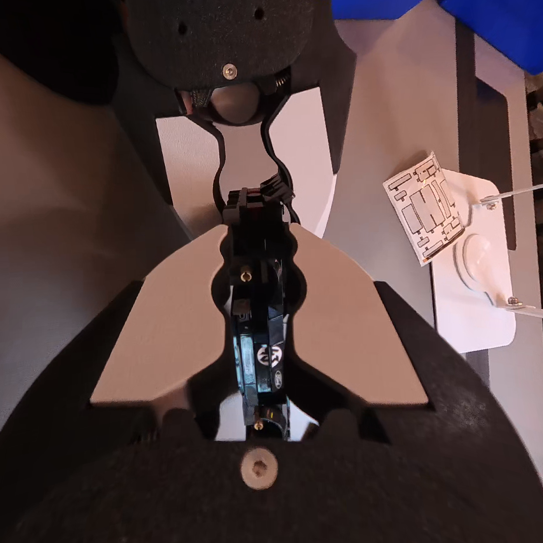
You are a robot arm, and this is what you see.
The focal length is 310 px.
Prompt: Is the spot at column 481, row 451 nearer than 7.7 centimetres to the camera or not?
Response: yes

Prompt: Depth to the spot at column 519, row 176, please. No need to be exact. Say it as you would aloud.
Response: fifty centimetres

Prompt: What's the distance between the spot at column 519, row 176 and the spot at column 149, row 70? No need to be exact. Say it as you would aloud.
Response: fifty-nine centimetres

Prompt: Please report the distance between the lens and the spot at column 149, row 70. No need to be exact. Say it as you would aloud.
Response: twelve centimetres

Prompt: Please compute the straight-line distance between the spot at column 481, row 451 and the spot at column 39, row 196. No need to be exact. Say it as you would aloud.
Response: twenty-four centimetres

Prompt: For the spot at column 78, row 347 and the spot at column 39, row 196, whose distance to the camera is larger?
Response: the spot at column 39, row 196

